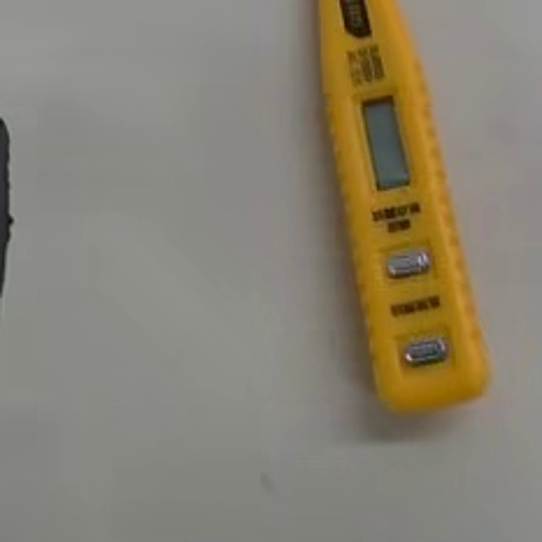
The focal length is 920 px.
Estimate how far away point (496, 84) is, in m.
0.178
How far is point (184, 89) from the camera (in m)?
0.178
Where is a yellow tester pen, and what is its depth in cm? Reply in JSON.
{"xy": [382, 159], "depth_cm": 16.7}
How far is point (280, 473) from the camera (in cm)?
15.1
